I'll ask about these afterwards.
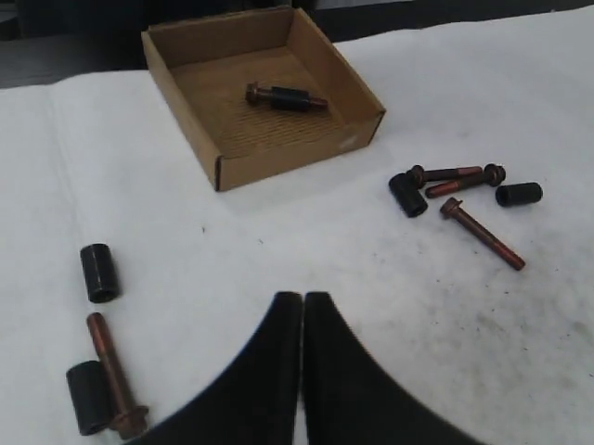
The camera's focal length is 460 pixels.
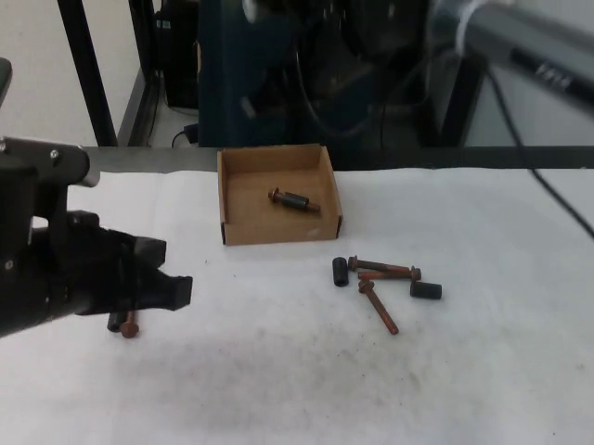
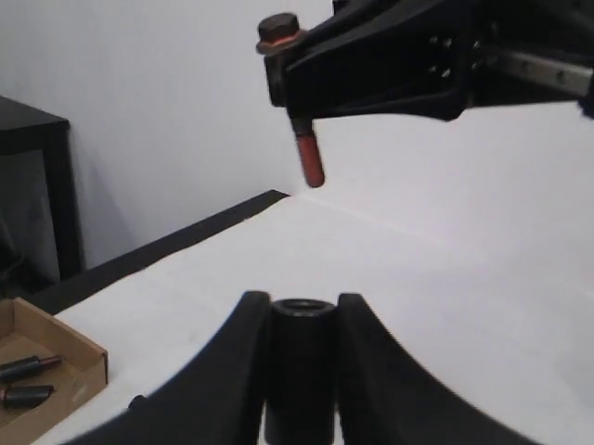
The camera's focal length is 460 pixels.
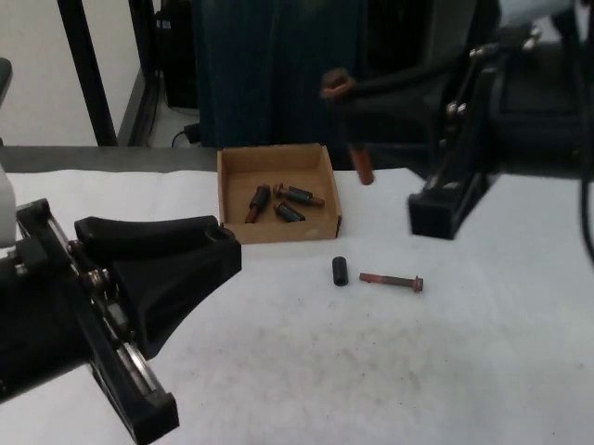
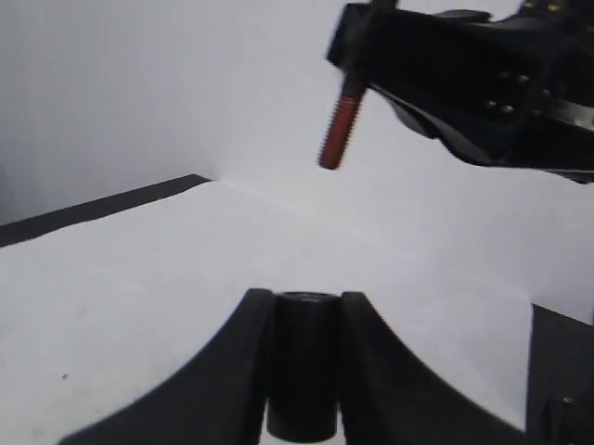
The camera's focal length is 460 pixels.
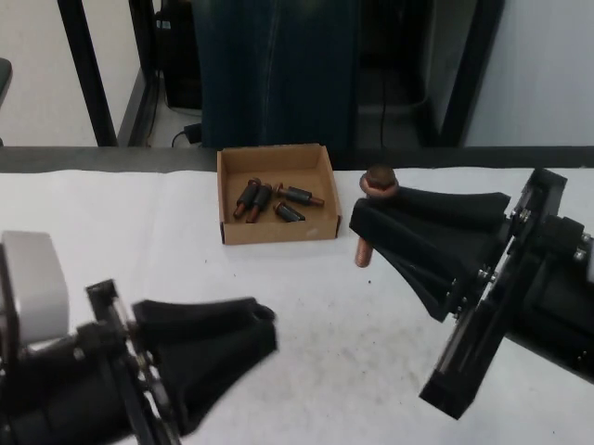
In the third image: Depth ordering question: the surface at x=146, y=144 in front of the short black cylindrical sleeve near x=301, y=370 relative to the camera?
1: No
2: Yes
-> 1
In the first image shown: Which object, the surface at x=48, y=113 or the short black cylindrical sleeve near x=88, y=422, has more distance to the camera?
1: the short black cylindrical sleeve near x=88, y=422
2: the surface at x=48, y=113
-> 2
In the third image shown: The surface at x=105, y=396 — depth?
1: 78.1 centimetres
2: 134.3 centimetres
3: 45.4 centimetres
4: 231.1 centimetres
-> 3
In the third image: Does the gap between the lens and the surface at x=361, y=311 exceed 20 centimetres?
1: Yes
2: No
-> 2
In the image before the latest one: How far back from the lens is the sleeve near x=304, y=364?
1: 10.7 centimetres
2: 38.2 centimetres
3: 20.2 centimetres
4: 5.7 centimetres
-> 1
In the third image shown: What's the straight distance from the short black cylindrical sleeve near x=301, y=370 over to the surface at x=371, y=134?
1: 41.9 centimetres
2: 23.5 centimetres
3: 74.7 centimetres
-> 3
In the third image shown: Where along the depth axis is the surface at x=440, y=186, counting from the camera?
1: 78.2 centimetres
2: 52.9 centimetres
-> 1
